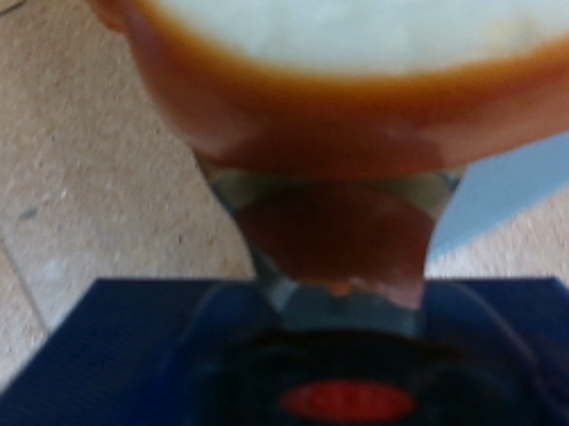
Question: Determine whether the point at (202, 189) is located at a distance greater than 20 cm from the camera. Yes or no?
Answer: yes

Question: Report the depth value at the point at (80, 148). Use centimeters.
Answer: 28.5

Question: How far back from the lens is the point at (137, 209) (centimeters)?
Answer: 28.3

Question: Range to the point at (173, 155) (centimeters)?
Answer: 28.6

